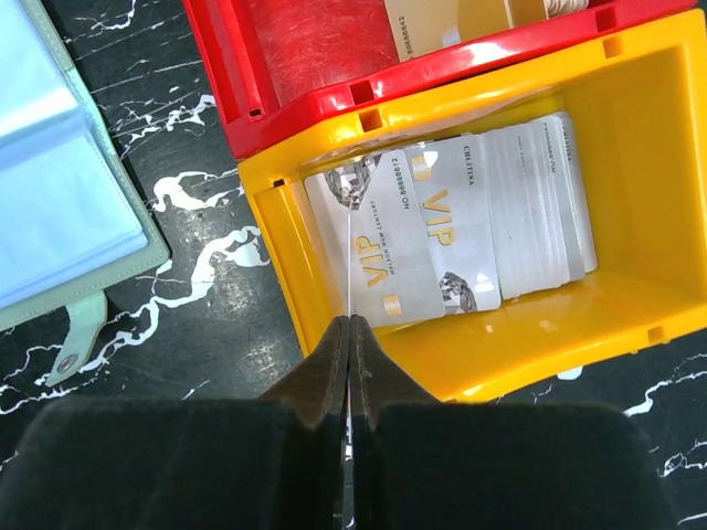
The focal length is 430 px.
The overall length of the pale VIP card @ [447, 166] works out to 8 cm.
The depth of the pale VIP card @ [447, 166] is 20 cm.
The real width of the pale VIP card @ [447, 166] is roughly 3 cm.
